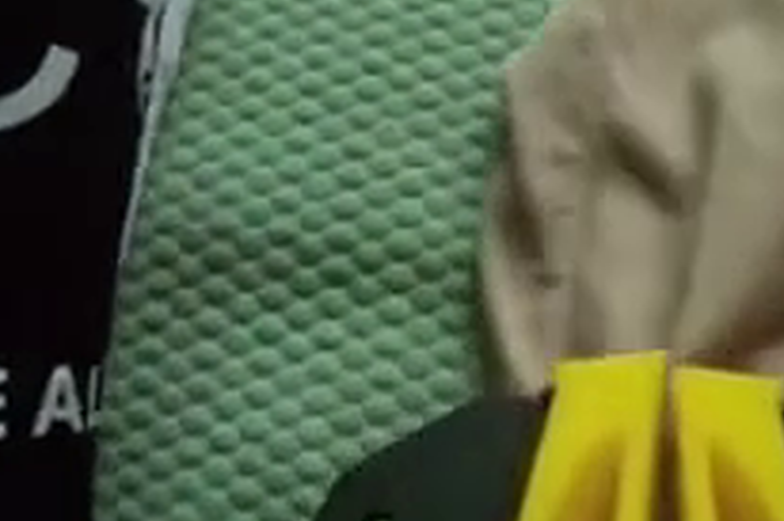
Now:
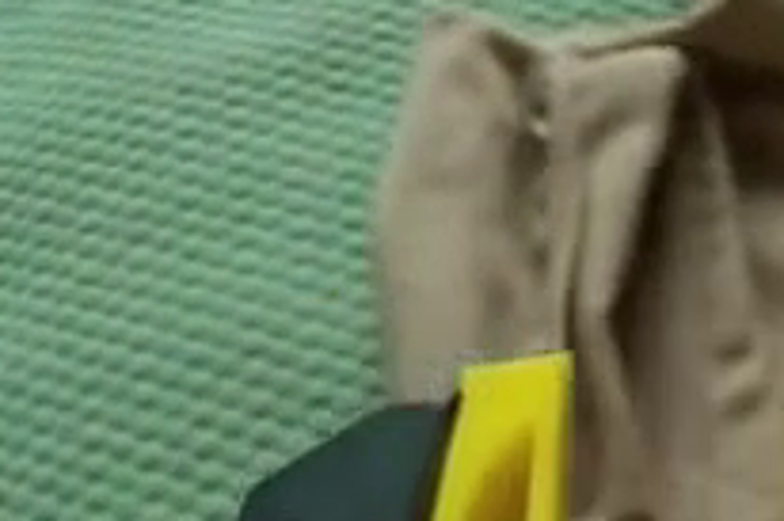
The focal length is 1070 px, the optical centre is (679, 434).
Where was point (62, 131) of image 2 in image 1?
out of view
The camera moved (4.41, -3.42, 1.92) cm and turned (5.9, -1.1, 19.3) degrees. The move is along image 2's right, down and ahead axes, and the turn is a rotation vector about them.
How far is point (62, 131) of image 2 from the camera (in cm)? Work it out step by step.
Same point in image 1: out of view, so can't triangulate
Depth by eye ~ 24.2 cm
